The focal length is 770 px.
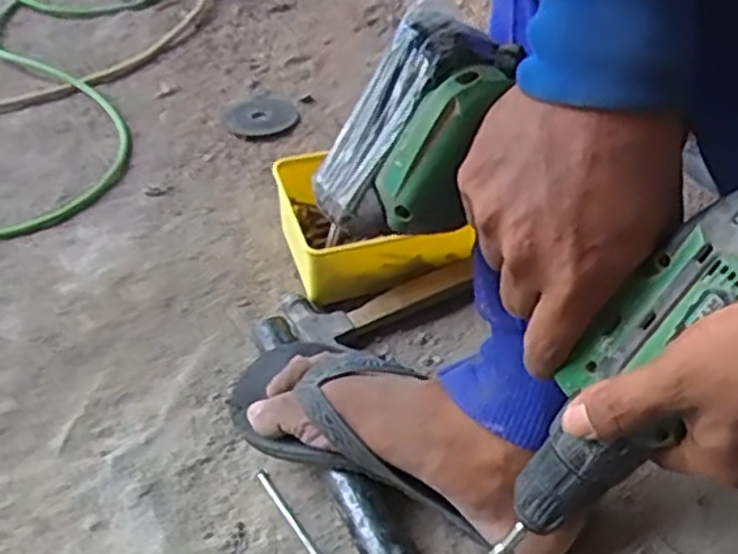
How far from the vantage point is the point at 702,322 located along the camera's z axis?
300 millimetres

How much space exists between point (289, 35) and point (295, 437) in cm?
59.2

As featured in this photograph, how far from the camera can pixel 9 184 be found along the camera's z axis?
789mm

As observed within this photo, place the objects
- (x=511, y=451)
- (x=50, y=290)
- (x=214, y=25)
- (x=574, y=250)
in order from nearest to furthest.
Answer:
(x=574, y=250)
(x=511, y=451)
(x=50, y=290)
(x=214, y=25)

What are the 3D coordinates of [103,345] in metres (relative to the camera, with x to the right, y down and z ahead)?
(-0.207, 0.057, 0.655)

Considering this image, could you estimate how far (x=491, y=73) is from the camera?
37.5 centimetres

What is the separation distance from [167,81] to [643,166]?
27.53 inches

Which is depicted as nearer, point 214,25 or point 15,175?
point 15,175

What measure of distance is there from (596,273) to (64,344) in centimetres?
47.7

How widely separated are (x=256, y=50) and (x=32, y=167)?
286 mm

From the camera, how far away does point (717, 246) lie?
0.31 metres

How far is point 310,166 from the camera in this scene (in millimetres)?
676

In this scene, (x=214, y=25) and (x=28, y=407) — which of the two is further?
(x=214, y=25)

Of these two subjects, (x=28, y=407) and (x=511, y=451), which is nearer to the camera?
(x=511, y=451)

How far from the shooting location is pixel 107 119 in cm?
86.3

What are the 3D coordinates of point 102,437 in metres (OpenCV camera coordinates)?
(-0.191, 0.119, 0.597)

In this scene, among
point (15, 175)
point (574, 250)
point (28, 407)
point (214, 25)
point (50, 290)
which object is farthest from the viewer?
point (214, 25)

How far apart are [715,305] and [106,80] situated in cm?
76.2

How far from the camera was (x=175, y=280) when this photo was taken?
0.69 meters

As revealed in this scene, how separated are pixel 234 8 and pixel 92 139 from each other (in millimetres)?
278

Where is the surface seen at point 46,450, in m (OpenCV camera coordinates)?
(-0.227, 0.126, 0.589)

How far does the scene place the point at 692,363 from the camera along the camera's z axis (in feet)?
0.96

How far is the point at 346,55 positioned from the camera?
0.93 m
